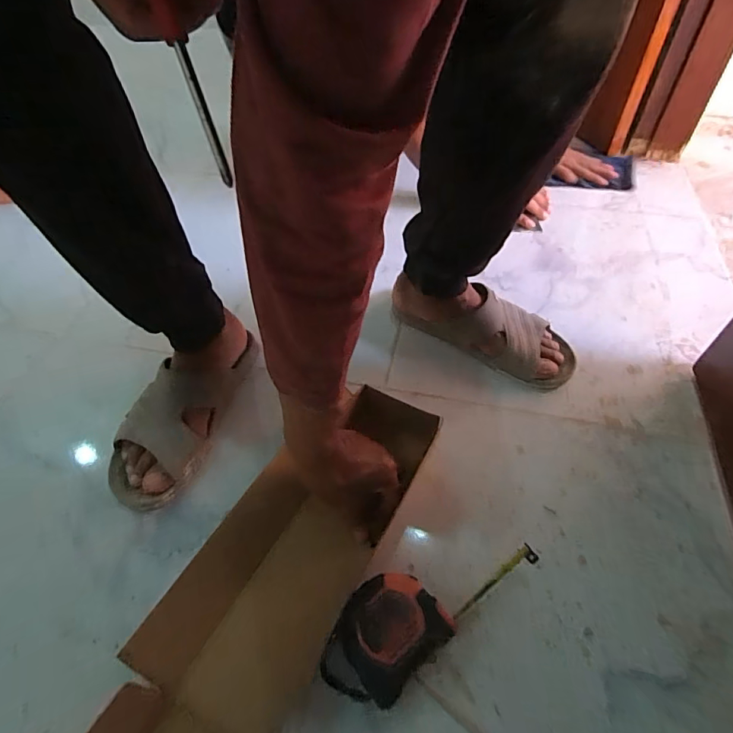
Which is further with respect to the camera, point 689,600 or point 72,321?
point 72,321

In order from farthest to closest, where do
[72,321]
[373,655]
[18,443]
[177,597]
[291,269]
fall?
[72,321]
[18,443]
[177,597]
[373,655]
[291,269]

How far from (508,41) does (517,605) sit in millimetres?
481

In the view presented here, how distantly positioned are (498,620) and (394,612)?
112 mm

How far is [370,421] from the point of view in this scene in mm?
546

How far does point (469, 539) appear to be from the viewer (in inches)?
19.11

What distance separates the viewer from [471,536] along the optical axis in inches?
19.22

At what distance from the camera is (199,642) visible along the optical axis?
0.43 m

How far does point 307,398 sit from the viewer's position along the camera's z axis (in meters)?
0.37

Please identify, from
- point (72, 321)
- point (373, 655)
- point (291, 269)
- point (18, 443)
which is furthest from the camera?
point (72, 321)

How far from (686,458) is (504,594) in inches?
11.05

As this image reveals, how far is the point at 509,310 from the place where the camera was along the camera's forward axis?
2.057 feet

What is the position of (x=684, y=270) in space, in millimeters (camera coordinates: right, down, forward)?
(529, -160, 754)

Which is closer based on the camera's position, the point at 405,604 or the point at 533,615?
the point at 405,604

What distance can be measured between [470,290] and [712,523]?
0.38 metres

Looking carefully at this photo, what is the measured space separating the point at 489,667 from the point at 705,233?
83.5cm

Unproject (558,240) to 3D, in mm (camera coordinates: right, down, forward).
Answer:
(341, -225, 806)

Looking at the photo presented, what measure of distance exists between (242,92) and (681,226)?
2.920 feet

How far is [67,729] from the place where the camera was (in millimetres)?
386

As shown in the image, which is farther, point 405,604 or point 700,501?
point 700,501

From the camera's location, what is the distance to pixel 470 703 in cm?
39.5

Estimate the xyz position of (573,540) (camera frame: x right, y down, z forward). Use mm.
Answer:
(218, 184, 478)

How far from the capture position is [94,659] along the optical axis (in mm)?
419
